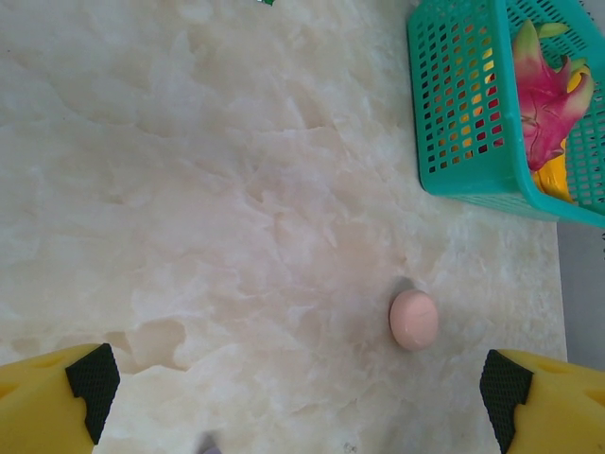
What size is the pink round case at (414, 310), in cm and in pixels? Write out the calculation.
Real size ≈ 4.8 cm
Edge pixels: (414, 289), (414, 350)
Size in pixels = 350 - 289 = 61 px
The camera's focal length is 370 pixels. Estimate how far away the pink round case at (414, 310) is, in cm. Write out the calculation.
Distance from the camera = focal length · real size / size in pixels = 370 · 4.8 / 61 = 29.1 cm
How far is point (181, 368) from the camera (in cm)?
19.9
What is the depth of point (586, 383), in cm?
7.4
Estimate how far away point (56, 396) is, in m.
0.07
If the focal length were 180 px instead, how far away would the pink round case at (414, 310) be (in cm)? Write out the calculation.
Distance from the camera = focal length · real size / size in pixels = 180 · 4.8 / 61 = 14.2 cm
